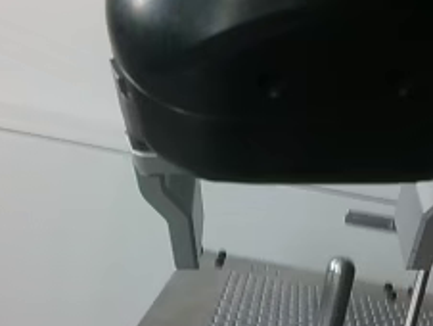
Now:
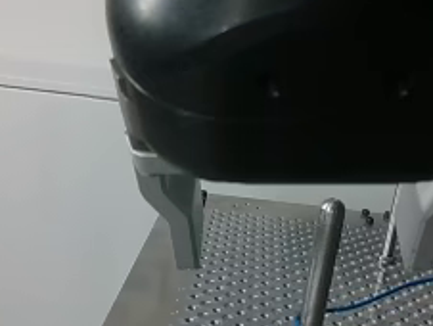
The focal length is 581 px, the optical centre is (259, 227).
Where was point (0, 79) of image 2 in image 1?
[38, 132]
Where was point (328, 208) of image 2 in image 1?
[336, 267]
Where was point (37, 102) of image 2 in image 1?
[71, 156]
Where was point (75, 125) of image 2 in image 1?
[105, 181]
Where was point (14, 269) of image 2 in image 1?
[30, 320]
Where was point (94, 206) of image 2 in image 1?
[116, 261]
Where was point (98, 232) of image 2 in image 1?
[117, 289]
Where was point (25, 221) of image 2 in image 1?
[47, 272]
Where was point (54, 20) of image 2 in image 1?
[96, 80]
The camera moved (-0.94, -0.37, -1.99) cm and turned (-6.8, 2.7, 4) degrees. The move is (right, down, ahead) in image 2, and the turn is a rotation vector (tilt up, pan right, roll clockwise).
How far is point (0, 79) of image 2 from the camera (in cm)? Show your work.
In image 1: (38, 132)
Lens distortion: small
Corrected for the turn = (38, 132) rotated by (6.8, -2.7, -4) degrees = (-9, 74)
Disparity in x = -9 − 0 = -9 px, too small to triangulate
Depth ≈ 117.1 cm
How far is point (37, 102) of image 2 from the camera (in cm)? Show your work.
In image 1: (71, 156)
Lens distortion: small
Corrected for the turn = (71, 156) rotated by (6.8, -2.7, -4) degrees = (29, 98)
Disparity in x = 29 − 37 = -8 px, too small to triangulate
Depth ≈ 118.4 cm
